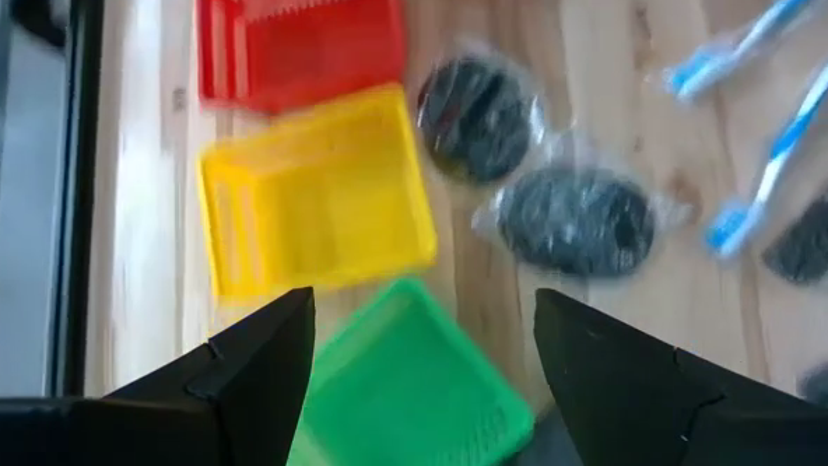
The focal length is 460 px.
(1) How much further along its pointing direction must the tool tip go to reach the level of the red basket at [300, 38]? Measure in centimetres. Tell me briefly.
Solution: 31.3 centimetres in the pointing direction.
(2) how far left right up down to get on the red basket at [300, 38]
Measure in centimetres. Tell me briefly.
Solution: Approximately 8.2 centimetres to the left and 8.4 centimetres up.
(3) Is the yellow basket at [318, 214] rightward of where the gripper currently is?
Solution: No
